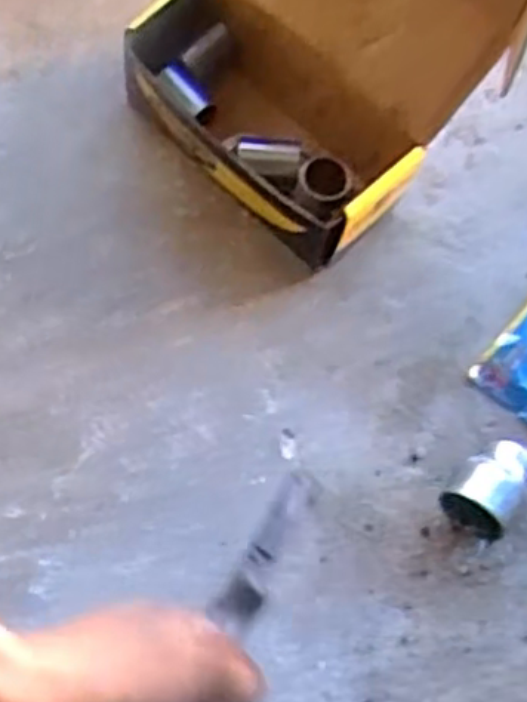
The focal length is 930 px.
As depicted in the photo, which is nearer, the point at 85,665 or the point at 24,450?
the point at 85,665

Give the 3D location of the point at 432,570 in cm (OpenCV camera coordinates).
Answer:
(9.3, 12.3, 52.7)

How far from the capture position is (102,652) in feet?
1.040

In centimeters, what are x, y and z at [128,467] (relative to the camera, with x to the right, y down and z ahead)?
(-7.8, 6.7, 52.7)

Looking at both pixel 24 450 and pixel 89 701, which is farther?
pixel 24 450

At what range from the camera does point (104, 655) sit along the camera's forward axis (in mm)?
316

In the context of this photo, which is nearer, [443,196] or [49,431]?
[49,431]

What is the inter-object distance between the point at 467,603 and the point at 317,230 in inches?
8.82

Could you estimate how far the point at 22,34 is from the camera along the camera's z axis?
0.613m

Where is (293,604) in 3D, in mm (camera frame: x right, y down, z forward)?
(16, 141, 513)

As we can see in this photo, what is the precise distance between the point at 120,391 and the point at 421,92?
0.763 feet

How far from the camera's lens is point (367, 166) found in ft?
1.846

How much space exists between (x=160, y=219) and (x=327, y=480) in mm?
190

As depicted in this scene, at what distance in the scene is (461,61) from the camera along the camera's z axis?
0.507m

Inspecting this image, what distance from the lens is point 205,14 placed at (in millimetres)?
588

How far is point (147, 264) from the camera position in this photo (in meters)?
0.570

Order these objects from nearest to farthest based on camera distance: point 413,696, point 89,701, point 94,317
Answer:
point 89,701 < point 413,696 < point 94,317

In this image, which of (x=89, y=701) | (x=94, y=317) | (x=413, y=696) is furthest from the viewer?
(x=94, y=317)

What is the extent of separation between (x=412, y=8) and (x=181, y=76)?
14.0 centimetres

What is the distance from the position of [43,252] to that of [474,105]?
0.939 feet

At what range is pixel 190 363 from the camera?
0.551m

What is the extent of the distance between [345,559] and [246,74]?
0.306 metres

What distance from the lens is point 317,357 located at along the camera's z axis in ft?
1.830
